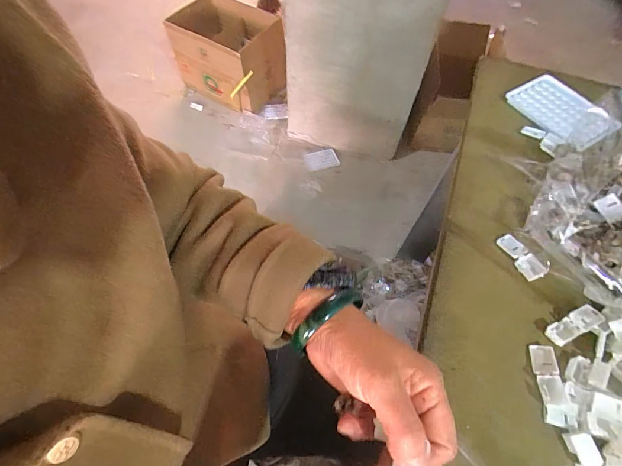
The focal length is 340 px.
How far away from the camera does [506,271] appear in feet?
1.242

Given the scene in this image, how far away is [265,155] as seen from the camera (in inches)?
53.49

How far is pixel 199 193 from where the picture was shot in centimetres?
30.5

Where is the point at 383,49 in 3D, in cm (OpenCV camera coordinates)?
(20.9, -53.1, 98.6)

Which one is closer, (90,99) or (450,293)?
(90,99)

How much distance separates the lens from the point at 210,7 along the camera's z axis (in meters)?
1.374

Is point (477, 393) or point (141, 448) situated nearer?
point (141, 448)

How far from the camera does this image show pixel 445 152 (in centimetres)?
131.2

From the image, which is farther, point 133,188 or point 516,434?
point 516,434

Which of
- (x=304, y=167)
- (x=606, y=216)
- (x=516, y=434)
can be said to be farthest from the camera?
(x=304, y=167)

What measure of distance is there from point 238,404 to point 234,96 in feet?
3.919

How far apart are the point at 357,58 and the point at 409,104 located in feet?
0.911

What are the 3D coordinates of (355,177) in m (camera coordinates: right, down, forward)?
(0.173, -0.219, 1.338)

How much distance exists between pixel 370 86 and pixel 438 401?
1042 mm

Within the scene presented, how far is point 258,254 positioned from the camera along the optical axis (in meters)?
0.270

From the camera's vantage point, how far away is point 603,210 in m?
0.363

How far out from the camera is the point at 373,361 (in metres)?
0.214

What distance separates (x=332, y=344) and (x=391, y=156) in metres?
1.209

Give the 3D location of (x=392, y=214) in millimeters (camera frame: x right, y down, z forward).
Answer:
(293, -68, 1232)

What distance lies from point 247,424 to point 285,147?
1.094m

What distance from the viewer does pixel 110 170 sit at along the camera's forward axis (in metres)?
0.184

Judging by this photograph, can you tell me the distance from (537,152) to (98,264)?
51.3cm

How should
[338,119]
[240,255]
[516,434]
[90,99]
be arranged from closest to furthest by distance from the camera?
[90,99]
[240,255]
[516,434]
[338,119]
